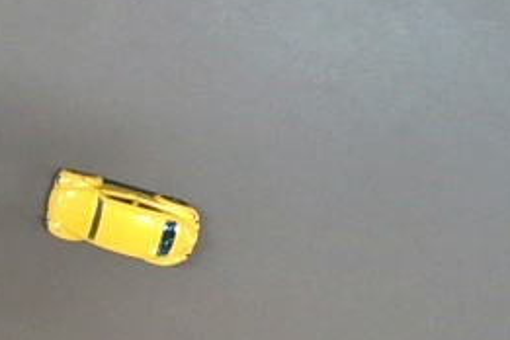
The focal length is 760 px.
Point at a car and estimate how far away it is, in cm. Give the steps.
Pixel: (126, 219)
Edges: (47, 198), (197, 240)
Size in pixels = √((197 − 47)² + (240 − 198)²) = 156 px
Real size ≈ 10.4 cm
Distance = focal length × real size ÷ size in pixels = 760 × 10.4 ÷ 156 = 50.7 cm
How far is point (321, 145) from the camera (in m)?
0.519
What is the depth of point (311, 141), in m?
0.519
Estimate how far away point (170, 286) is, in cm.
54.6
